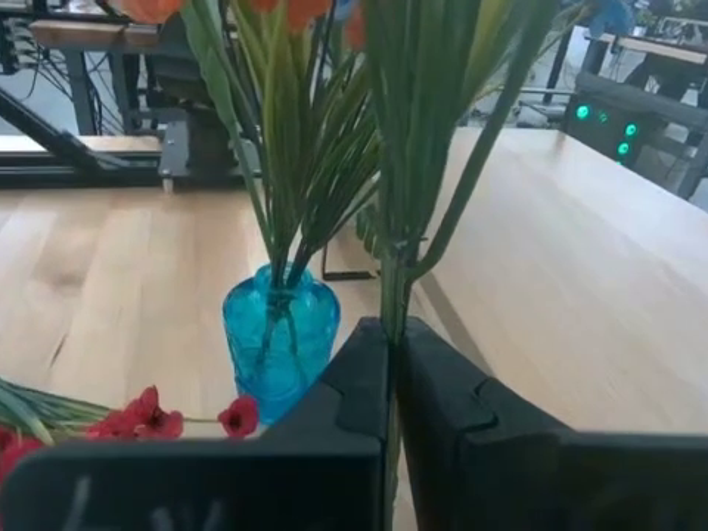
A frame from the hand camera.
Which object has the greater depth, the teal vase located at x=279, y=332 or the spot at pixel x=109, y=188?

the spot at pixel x=109, y=188

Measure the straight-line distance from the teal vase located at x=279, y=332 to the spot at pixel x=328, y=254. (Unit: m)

roughly 0.190 m

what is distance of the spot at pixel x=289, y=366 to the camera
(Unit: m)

roughly 0.281 m

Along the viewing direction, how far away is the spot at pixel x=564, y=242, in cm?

roughly 52.1 cm

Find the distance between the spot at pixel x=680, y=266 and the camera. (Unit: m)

roughly 0.503 m

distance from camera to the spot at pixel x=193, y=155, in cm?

roughly 55.4 cm

